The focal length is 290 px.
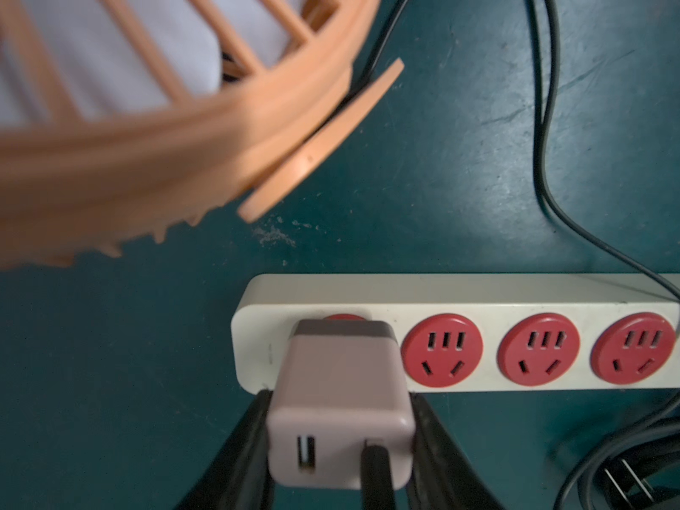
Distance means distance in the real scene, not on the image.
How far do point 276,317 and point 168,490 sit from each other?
16.8 cm

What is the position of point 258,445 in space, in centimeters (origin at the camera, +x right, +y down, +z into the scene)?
(-2.2, 4.7, 7.7)

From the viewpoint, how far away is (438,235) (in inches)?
5.48

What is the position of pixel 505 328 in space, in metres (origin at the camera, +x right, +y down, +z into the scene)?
(0.072, 0.030, 0.125)

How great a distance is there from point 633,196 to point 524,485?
19.6 centimetres

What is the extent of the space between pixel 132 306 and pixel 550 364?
0.201m

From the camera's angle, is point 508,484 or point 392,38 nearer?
point 392,38

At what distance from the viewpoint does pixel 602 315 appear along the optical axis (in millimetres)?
125

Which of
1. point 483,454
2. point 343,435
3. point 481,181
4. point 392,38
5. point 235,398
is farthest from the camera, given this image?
point 483,454

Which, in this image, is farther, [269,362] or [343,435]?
[269,362]

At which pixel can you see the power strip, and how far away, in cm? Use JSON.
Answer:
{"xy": [512, 295], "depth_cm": 12.6}

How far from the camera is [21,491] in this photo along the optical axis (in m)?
0.186

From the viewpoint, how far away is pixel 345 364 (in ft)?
0.283

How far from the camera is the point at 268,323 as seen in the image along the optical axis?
4.67 inches

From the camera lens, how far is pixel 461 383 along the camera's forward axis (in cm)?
13.5

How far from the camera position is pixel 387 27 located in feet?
0.353

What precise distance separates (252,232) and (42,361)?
13.3cm

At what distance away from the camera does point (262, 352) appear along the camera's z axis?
0.405 ft

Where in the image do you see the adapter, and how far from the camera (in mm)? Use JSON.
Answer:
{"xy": [337, 410], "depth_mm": 72}
